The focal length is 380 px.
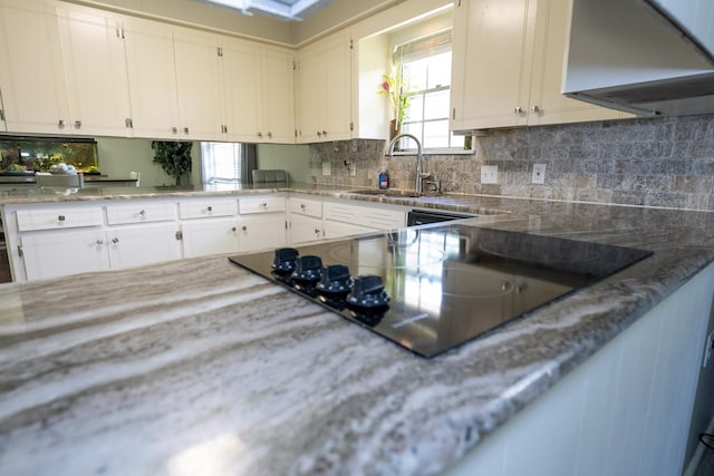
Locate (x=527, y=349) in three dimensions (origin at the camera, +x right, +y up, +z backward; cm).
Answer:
(19, -12, -43)

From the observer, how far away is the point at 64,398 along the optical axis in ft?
1.12

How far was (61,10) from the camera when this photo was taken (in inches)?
107

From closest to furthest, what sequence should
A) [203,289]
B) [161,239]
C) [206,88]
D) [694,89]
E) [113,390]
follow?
[113,390], [203,289], [694,89], [161,239], [206,88]

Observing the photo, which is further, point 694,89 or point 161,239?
point 161,239

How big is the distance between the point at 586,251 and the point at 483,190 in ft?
5.65

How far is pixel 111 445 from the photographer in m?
0.28

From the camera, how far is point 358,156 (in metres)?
3.60

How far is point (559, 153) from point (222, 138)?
2.78m

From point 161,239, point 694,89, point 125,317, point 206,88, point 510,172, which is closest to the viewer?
point 125,317

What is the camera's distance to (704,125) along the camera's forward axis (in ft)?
5.59

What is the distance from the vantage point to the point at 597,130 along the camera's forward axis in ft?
6.56

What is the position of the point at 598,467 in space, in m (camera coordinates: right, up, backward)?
(0.42, -0.40, -0.67)

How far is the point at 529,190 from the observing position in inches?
90.7

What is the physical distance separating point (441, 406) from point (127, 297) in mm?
515

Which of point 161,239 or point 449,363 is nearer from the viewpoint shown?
point 449,363

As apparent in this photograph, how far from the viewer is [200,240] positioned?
3.04 metres

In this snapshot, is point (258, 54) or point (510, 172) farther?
point (258, 54)

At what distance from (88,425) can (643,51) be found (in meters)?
1.55

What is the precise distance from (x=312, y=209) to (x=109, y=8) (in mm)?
2132

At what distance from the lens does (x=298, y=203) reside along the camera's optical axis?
11.0 feet

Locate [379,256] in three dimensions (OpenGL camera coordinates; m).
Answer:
(0.05, -0.04, -0.85)

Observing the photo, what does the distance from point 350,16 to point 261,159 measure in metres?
2.29
